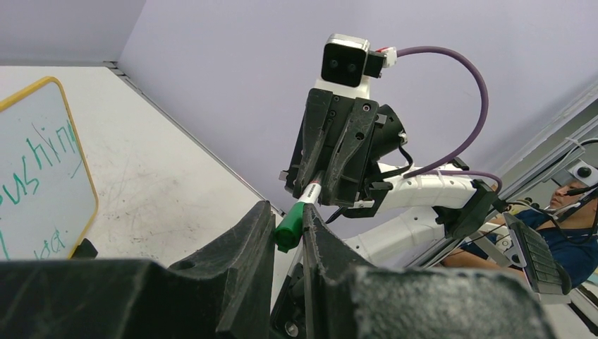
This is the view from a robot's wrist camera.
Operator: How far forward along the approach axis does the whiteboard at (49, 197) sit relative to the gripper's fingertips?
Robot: approximately 0.115 m
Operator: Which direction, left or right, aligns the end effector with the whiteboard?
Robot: left
